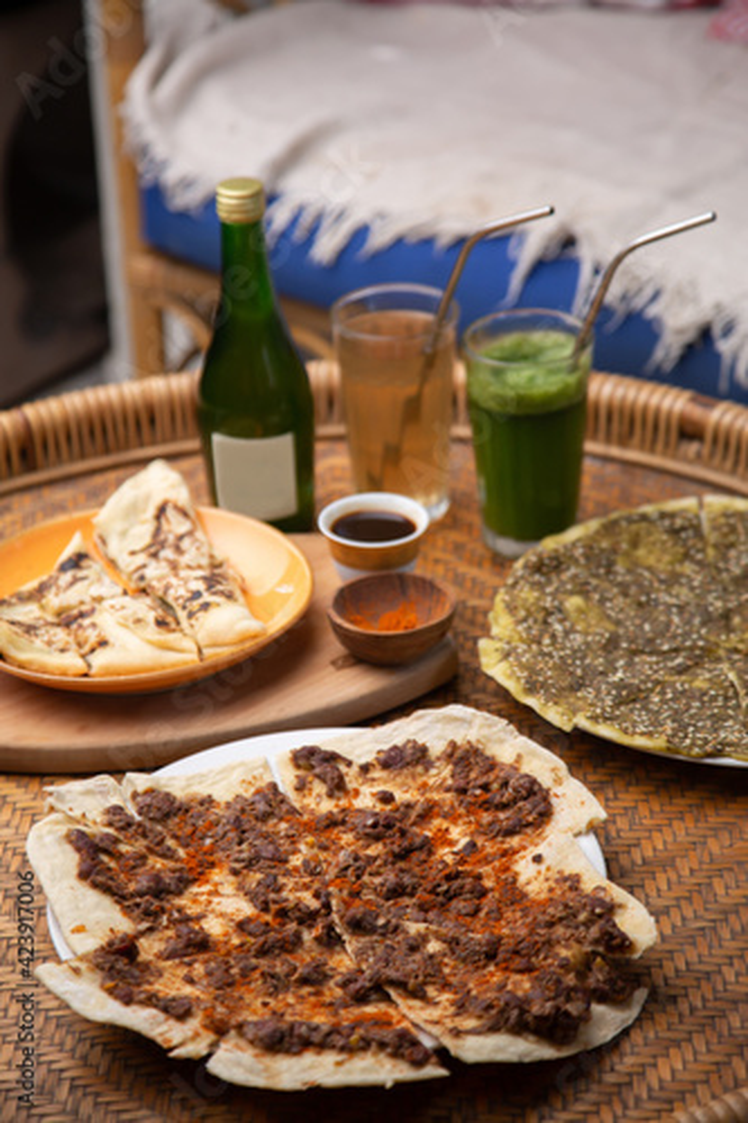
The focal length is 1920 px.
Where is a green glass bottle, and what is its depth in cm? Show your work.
Pixel: (252, 380)
Edge pixels: (234, 183), (279, 528)
Size in pixels = √((279 - 234)² + (528 - 183)²) = 348 px
Actual size ≈ 19.7 cm
Depth = focal length × actual size / size in pixels = 1920 × 19.7 / 348 = 108.7 cm
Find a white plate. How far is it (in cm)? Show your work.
Pixel: (268, 753)
Edge pixels: (48, 906), (591, 834)
Size in pixels = √((591 - 48)² + (906 - 834)²) = 548 px
Actual size ≈ 26.2 cm
Depth = focal length × actual size / size in pixels = 1920 × 26.2 / 548 = 91.8 cm
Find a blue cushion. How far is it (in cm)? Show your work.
Pixel: (434, 268)
Edge pixels: (142, 210), (744, 394)
Size in pixels = √((744 - 142)² + (394 - 210)²) = 629 px
Actual size ≈ 51.3 cm
Depth = focal length × actual size / size in pixels = 1920 × 51.3 / 629 = 156.6 cm
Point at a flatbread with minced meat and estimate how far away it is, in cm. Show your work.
Pixel: (347, 908)
Edge pixels: (50, 904), (652, 921)
Size in pixels = √((652 - 50)² + (921 - 904)²) = 602 px
Actual size ≈ 26.1 cm
Depth = focal length × actual size / size in pixels = 1920 × 26.1 / 602 = 83.2 cm
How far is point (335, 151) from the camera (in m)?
1.663
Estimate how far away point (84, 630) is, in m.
0.973
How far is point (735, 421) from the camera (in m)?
1.169
